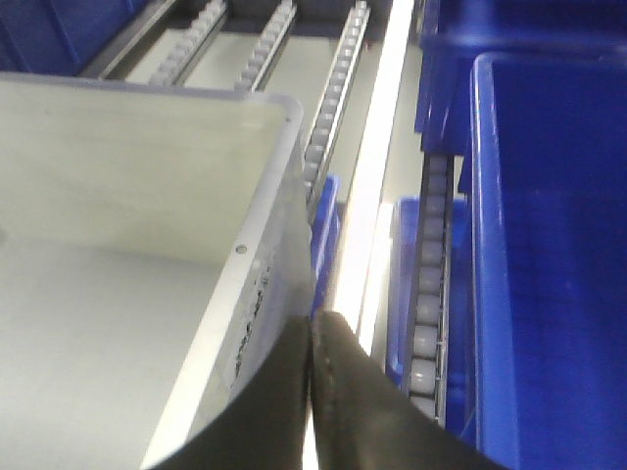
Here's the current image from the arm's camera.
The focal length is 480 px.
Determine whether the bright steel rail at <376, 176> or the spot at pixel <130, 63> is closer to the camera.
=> bright steel rail at <376, 176>
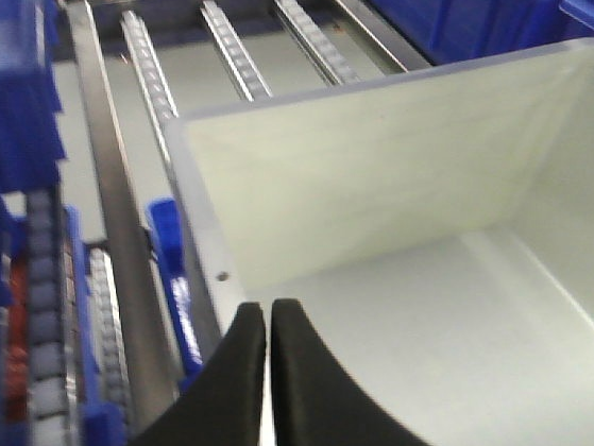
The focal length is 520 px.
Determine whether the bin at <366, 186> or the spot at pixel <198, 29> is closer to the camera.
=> bin at <366, 186>
